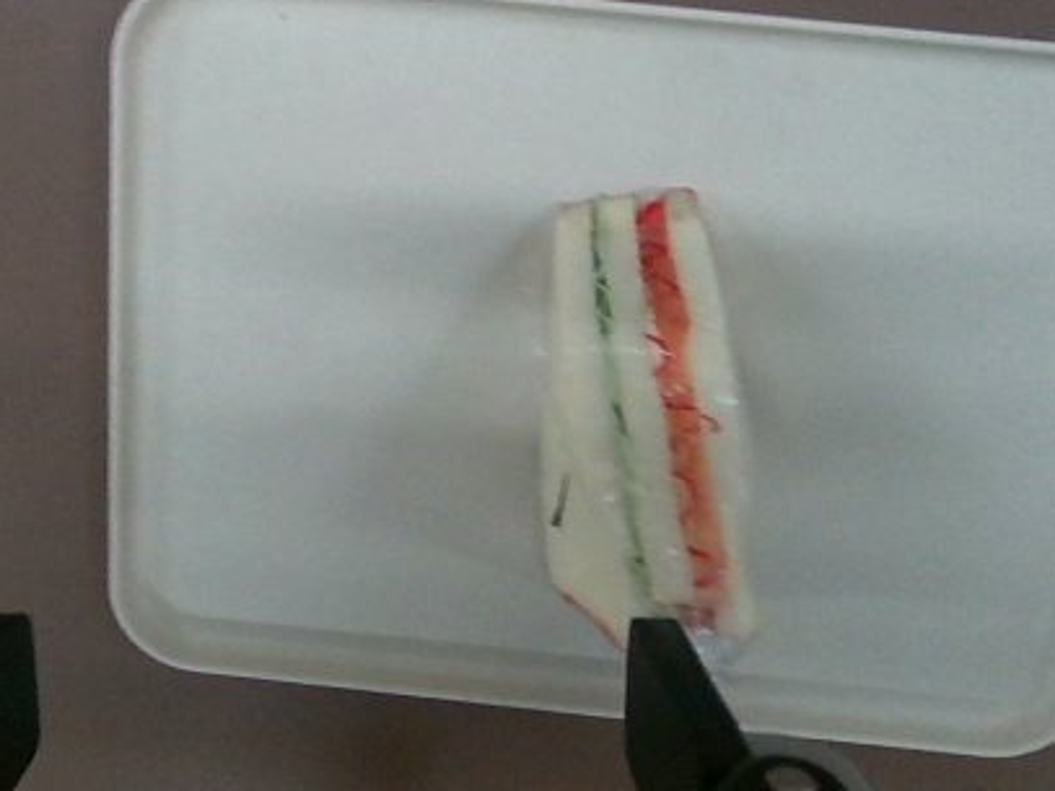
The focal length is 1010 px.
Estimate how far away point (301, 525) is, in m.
0.391
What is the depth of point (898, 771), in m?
0.407
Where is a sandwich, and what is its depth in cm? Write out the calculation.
Location: (638, 426)
Endpoints: (541, 425), (743, 412)
Size in the image = √((743 − 541)² + (425 − 412)²) = 202 px
Real size ≈ 6.3 cm
Distance from the camera = focal length × real size ÷ size in the image = 1010 × 6.3 ÷ 202 = 31.5 cm
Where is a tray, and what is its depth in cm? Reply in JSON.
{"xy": [333, 320], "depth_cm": 36.8}
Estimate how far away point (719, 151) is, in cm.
34.4
